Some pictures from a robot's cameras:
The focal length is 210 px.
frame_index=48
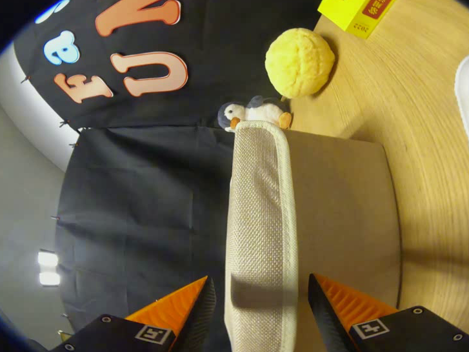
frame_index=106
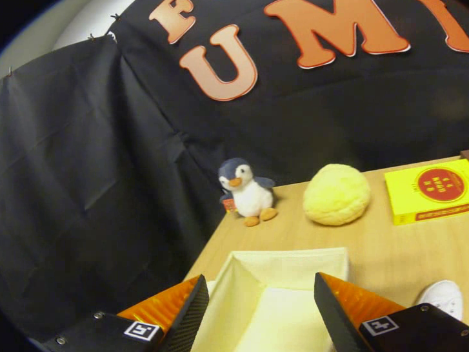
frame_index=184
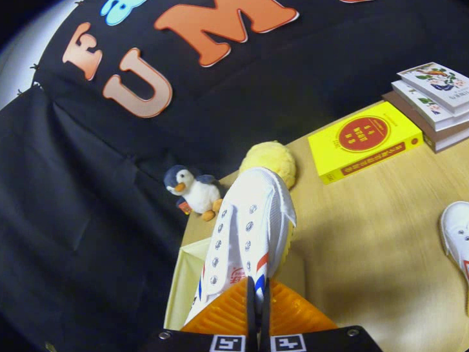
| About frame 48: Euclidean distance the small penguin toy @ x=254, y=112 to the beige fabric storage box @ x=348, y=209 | 467 mm |
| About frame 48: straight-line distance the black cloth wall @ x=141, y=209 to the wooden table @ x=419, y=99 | 1058 mm |
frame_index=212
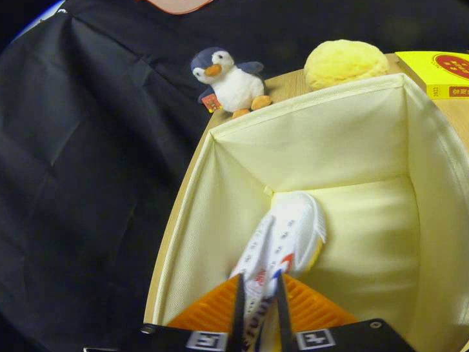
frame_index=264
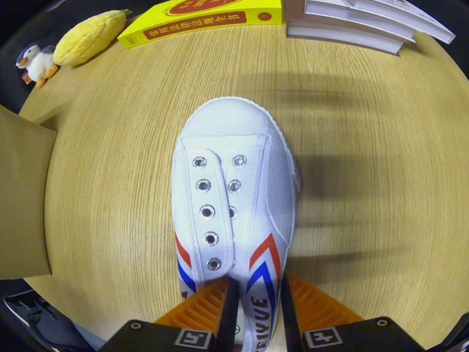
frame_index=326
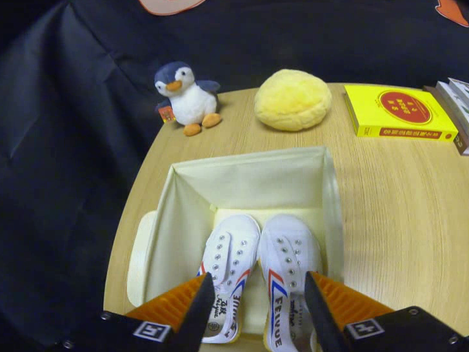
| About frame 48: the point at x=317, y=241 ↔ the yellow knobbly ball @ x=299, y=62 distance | 331 mm |
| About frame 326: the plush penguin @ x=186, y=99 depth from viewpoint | 472 mm |
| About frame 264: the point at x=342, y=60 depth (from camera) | 189 mm |
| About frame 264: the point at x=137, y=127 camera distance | 217 mm |
